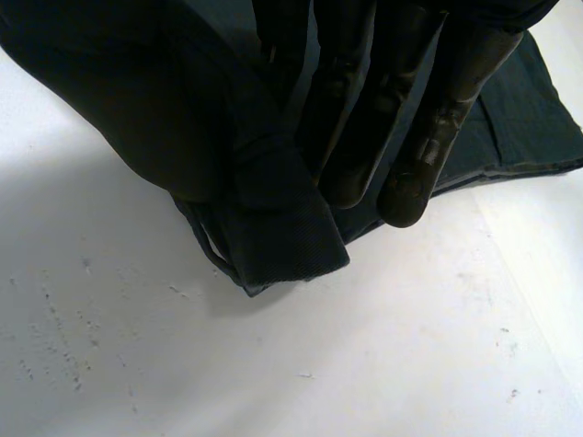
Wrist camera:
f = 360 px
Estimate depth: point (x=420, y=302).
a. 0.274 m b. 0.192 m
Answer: b
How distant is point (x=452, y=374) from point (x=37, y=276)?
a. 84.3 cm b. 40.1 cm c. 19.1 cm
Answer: c
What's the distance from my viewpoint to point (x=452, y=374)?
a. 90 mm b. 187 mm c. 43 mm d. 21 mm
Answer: b
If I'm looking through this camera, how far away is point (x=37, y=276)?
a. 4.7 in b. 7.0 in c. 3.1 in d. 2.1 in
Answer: a
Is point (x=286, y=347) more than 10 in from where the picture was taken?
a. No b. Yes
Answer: a
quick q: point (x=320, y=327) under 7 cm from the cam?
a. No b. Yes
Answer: a
